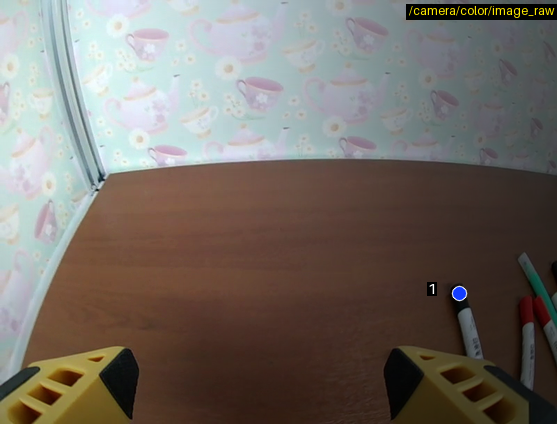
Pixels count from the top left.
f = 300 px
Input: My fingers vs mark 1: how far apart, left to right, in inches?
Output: 7.5in right
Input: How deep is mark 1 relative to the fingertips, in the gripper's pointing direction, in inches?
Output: 4.5in
